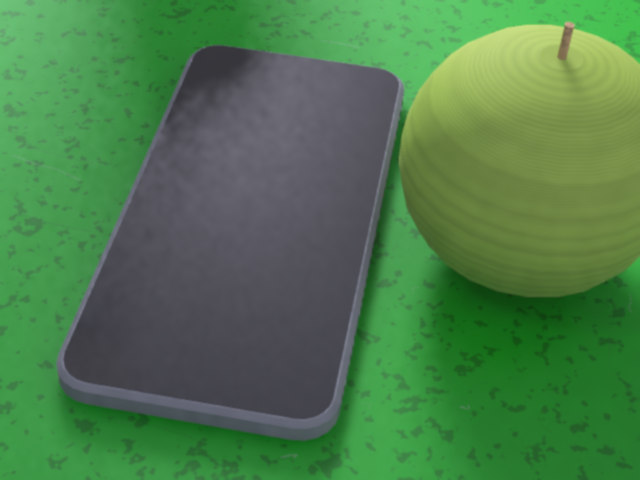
Depth estimate for the phone seen at (242, 248), please.
13.3 inches.
Could you work out the distance between pixel (294, 209) and the phone seen at (242, 248)?
0.9 inches.
What's the distance to pixel (575, 104) from the camera position?
11.6 inches.
